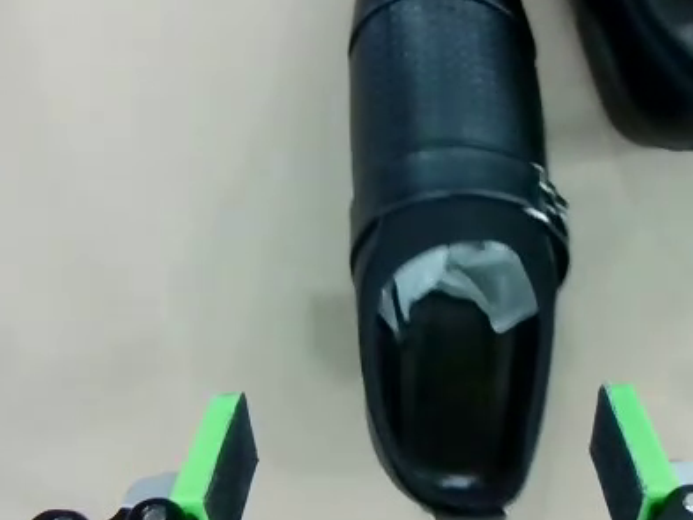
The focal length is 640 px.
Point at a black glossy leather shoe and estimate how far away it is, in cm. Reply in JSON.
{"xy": [459, 217], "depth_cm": 20.6}
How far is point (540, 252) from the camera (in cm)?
21.9
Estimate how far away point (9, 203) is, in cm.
29.1
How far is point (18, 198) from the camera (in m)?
0.291
